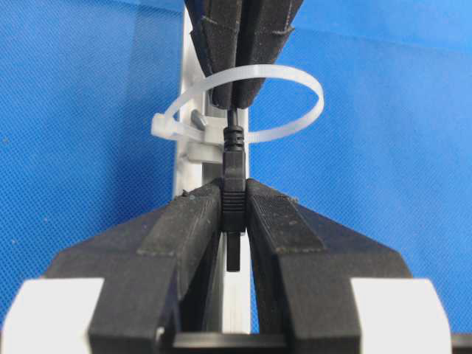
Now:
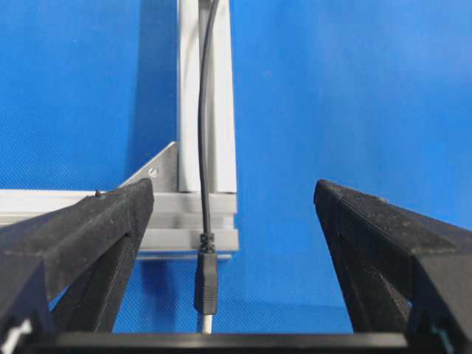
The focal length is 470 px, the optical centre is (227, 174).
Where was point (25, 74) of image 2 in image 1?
out of view
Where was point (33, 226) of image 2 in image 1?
on the gripper
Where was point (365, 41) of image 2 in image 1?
[451, 215]
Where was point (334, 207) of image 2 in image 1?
on the gripper
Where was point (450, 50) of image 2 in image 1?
out of view
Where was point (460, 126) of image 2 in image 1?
out of view
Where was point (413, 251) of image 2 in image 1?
on the gripper
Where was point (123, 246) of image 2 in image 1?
on the gripper
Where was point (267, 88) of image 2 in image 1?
hidden
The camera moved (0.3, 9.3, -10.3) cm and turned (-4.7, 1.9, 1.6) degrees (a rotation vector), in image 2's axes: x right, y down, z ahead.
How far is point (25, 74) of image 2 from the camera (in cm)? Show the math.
Match in image 1: out of view, so can't triangulate
Depth ≈ 27.2 cm
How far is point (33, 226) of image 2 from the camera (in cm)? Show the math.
Match in image 1: it moves with the camera, so can't triangulate
Depth ≈ 9.7 cm
